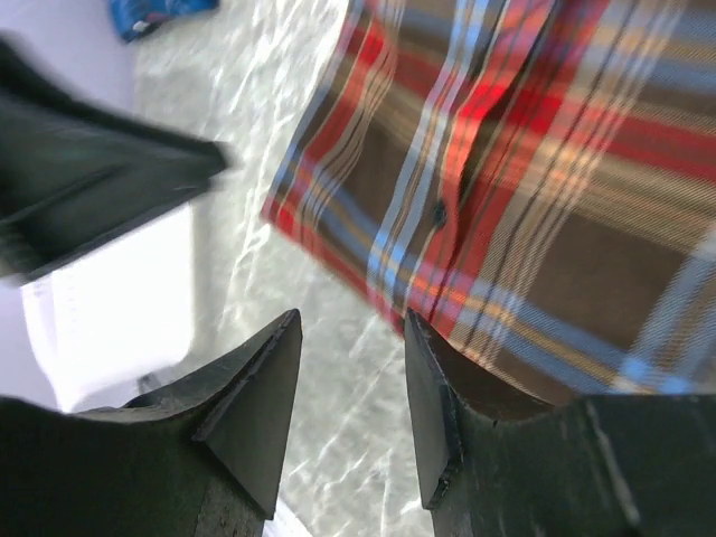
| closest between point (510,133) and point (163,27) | Point (510,133) |
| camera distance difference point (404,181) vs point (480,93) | 0.037 m |
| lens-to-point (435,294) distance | 0.200 m |
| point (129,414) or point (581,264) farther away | Point (581,264) |
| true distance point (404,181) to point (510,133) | 0.054 m |
